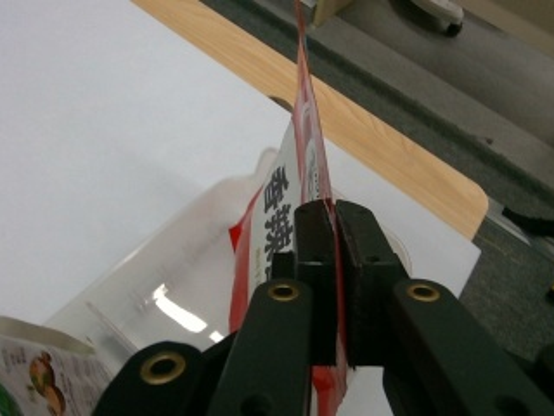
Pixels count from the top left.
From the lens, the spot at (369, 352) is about 78 millimetres away.
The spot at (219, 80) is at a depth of 401 millimetres.
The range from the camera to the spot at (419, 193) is 385 millimetres.
